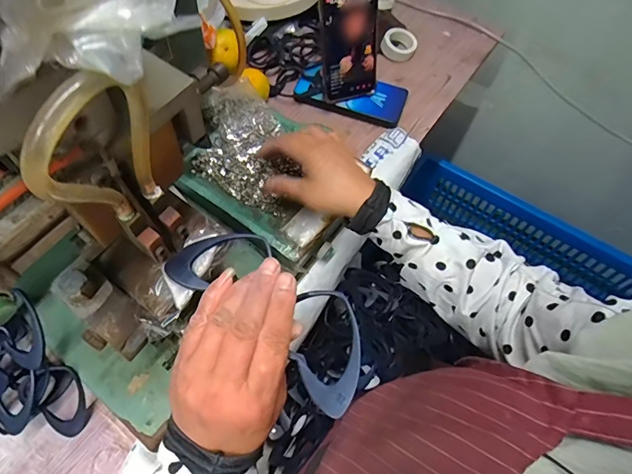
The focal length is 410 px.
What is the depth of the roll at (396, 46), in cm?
67.0
